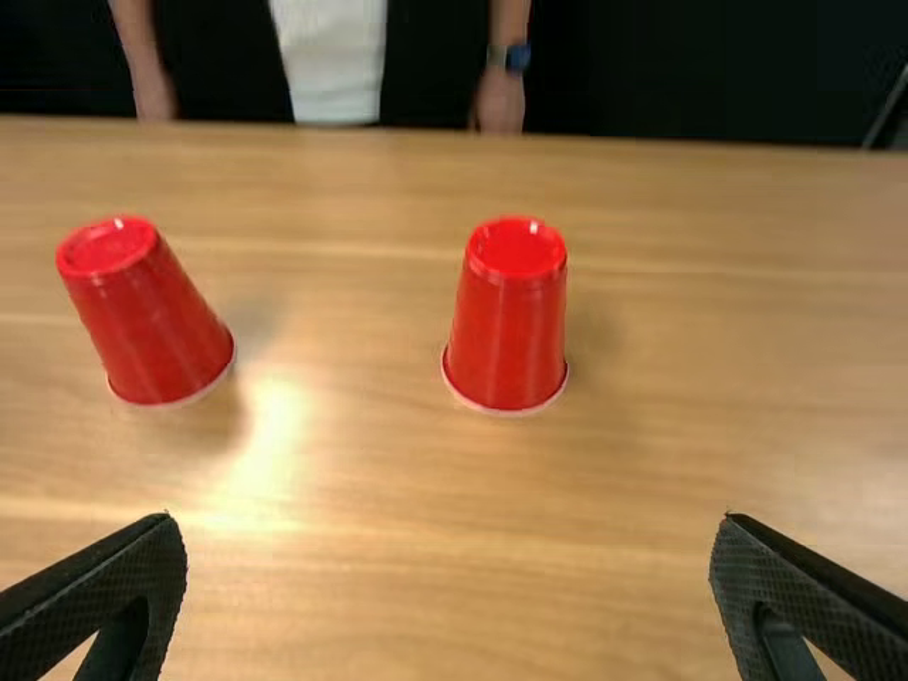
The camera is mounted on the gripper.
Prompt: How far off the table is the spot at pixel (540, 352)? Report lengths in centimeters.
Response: It's 4.9cm up.

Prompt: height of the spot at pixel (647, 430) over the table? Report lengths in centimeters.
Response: Its height is 0.0cm.

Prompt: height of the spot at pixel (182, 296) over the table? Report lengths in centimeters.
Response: Its height is 7.0cm.

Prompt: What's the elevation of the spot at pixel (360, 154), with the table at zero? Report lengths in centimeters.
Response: Its height is 0.0cm.

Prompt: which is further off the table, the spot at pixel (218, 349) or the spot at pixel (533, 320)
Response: It's the spot at pixel (533, 320).

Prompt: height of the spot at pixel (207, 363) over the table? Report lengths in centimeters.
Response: It's 1.7cm up.

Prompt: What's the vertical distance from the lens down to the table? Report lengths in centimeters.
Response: The camera is at 32.5cm.

